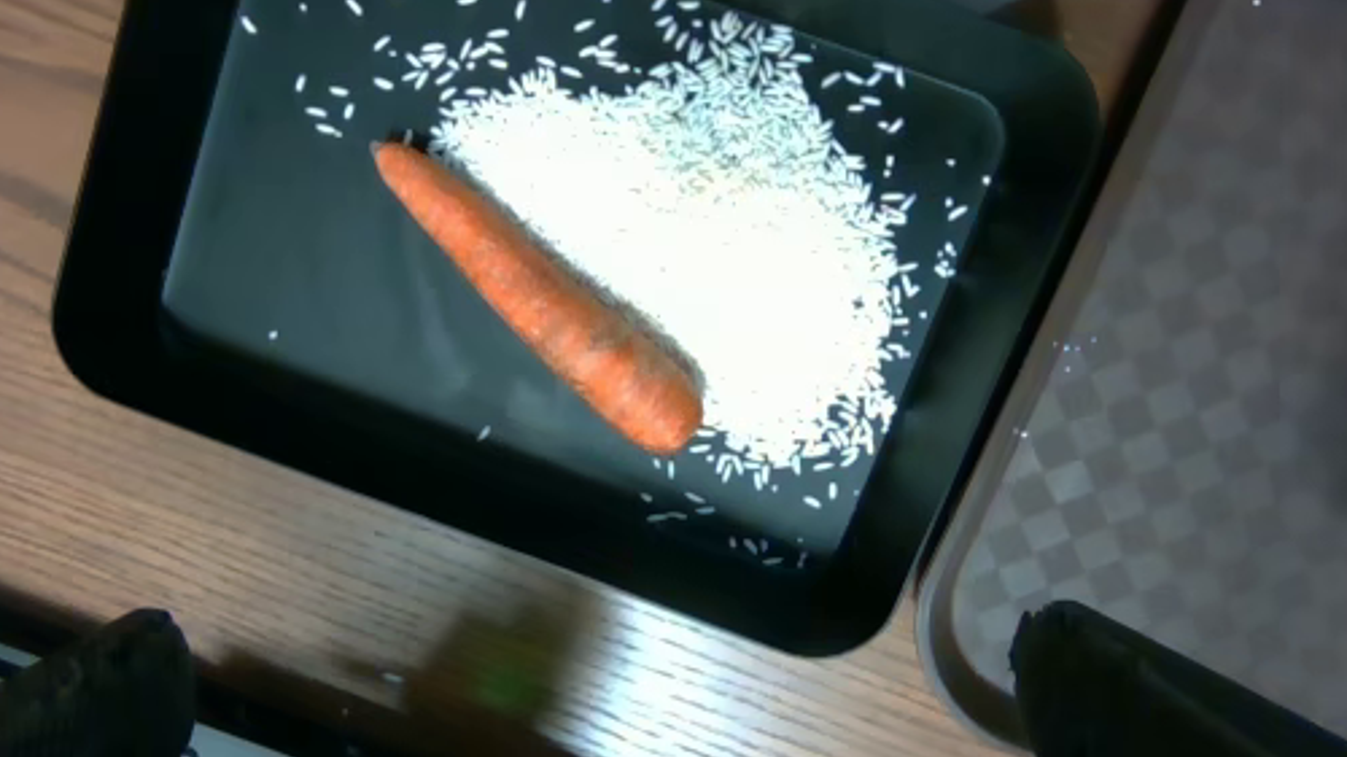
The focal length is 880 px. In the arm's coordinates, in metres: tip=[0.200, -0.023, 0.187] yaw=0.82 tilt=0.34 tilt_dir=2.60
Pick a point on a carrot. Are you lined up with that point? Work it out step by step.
Carrot: pixel (623, 373)
Where the gripper would land: (634, 384)
Error right in the picture ≈ -0.003 m
Error up in the picture ≈ 0.003 m
Picture right, in the arm's axes = (cos(yaw), sin(yaw)) = (cos(0.82), sin(0.82)) = (0.682, 0.731)
Picture up, in the arm's axes = (-sin(yaw), cos(yaw)) = (-0.731, 0.682)
Move = error right × picture right + error up × picture up = -0.003 × (0.682, 0.731) + 0.003 × (-0.731, 0.682) = (-0.004, 0.000) m
Goal = tip + move = (0.200, -0.023) + (-0.004, 0.000) = (0.196, -0.023) m
Length of the move = √((-0.004)² + 0.000²) = 0.004 m
Lined up (within 0.02 m)? 0.004 < 0.02, so yes
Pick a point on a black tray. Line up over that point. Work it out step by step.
Black tray: pixel (241, 324)
Where the gripper would land: (634, 384)
Error right in the picture ≈ -0.137 m
Error up in the picture ≈ 0.013 m
Picture right, in the arm's axes = (cos(yaw), sin(yaw)) = (cos(0.82), sin(0.82)) = (0.682, 0.731)
Picture up, in the arm's axes = (-sin(yaw), cos(yaw)) = (-0.731, 0.682)
Move = error right × picture right + error up × picture up = -0.137 × (0.682, 0.731) + 0.013 × (-0.731, 0.682) = (-0.103, -0.091) m
Goal = tip + move = (0.200, -0.023) + (-0.103, -0.091) = (0.097, -0.114) m
Length of the move = √((-0.103)² + (-0.091)²) = 0.137 m
Lined up already (within 0.02 m)? 0.137 ≥ 0.02, so no
